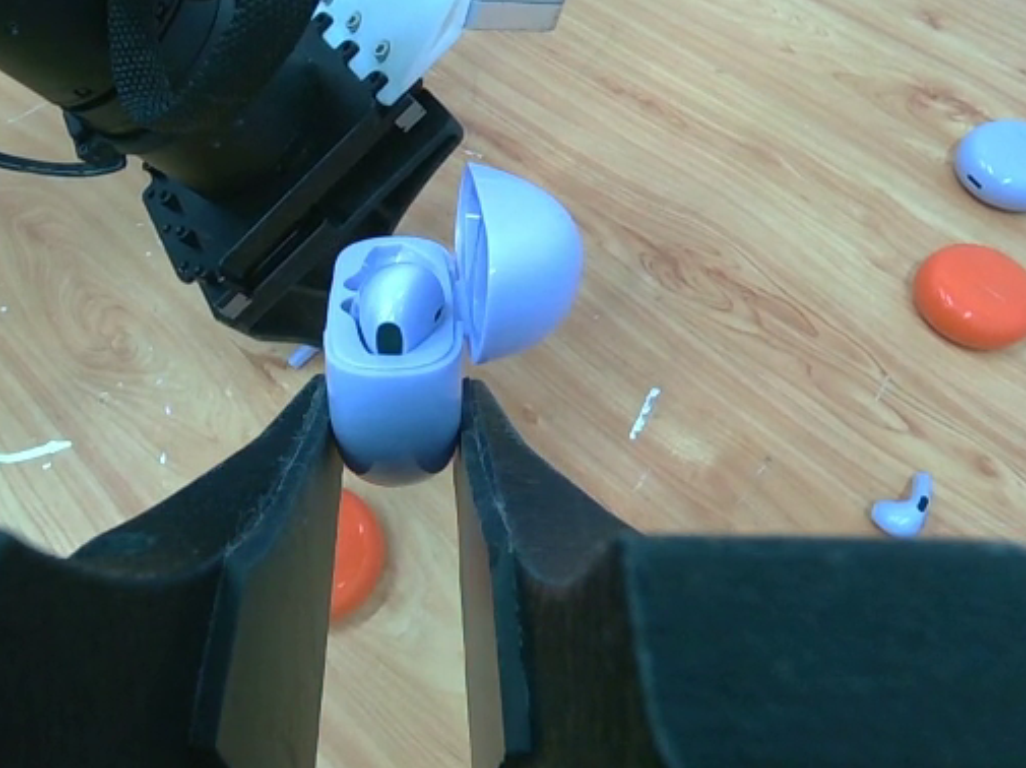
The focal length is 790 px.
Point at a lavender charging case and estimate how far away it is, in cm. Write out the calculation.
Pixel: (510, 275)
Endpoints: (334, 433), (532, 185)
Span in the image = sqrt((532 - 334)**2 + (433 - 185)**2) = 317 px
Physical span ~ 4.7 cm
Depth = focal length * physical span / span in the image = 790 * 4.7 / 317 = 11.7 cm
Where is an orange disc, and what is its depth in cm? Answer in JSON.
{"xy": [976, 295], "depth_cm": 33.2}
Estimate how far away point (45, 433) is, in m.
0.319
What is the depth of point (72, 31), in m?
0.178
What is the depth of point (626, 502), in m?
0.305
